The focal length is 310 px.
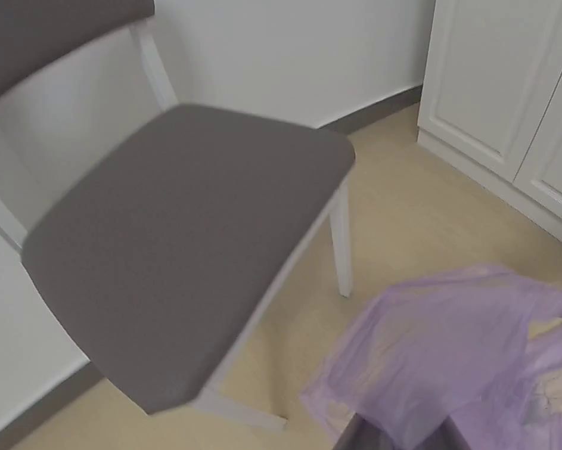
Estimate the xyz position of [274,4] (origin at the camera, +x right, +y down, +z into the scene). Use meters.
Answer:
(-0.054, -0.550, 0.709)

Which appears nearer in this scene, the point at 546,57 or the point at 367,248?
the point at 546,57

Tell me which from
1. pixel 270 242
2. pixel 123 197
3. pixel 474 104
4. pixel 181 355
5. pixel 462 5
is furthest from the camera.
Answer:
pixel 474 104

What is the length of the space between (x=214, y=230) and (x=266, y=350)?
0.442 meters

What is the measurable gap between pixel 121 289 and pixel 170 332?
0.082m

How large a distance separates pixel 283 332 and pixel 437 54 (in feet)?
2.840

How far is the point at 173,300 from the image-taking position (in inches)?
11.91

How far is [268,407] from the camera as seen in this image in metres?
0.613

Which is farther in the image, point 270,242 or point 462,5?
point 462,5

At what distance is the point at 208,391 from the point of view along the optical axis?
31.2cm

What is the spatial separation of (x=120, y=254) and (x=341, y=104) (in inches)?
35.13

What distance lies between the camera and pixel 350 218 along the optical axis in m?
0.880

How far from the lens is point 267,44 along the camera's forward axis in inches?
30.47

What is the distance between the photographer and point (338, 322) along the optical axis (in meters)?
0.697

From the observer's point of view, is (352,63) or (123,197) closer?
(123,197)

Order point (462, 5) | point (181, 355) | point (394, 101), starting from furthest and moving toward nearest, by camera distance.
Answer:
point (394, 101)
point (462, 5)
point (181, 355)

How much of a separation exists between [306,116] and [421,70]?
0.567 meters

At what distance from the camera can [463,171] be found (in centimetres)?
90.3

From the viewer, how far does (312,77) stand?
0.906 metres

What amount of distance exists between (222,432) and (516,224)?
0.952 meters

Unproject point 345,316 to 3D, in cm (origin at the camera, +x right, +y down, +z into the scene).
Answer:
(14.3, 21.5, 70.0)

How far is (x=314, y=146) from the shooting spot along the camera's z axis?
1.363ft

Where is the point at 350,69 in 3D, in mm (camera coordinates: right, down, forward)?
(202, -516, 948)
